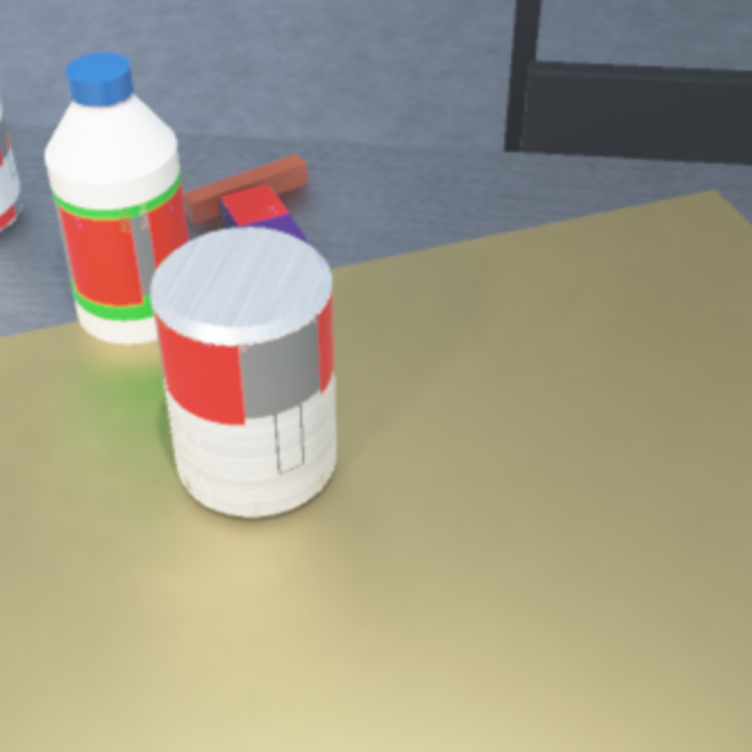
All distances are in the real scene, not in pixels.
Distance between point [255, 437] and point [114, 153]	157 millimeters
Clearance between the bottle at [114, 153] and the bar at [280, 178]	47 millimeters
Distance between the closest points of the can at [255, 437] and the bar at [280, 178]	159 millimeters
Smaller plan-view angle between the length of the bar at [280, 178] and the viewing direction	56 deg
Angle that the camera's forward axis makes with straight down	47 deg
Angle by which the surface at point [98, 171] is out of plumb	33 deg
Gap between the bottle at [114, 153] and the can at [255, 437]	67 millimeters
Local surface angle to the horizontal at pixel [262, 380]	90 deg
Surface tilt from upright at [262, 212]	90 deg
